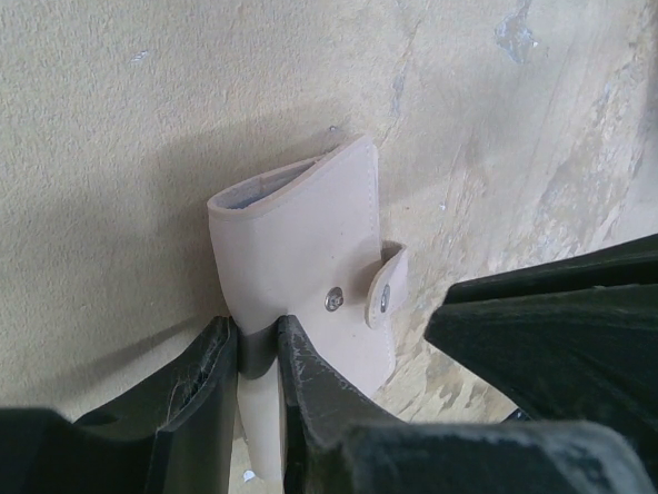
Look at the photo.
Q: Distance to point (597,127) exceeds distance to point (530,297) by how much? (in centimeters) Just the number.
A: 18.6
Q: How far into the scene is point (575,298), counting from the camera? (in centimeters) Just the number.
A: 12.0
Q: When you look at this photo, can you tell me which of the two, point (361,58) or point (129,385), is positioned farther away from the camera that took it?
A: point (361,58)
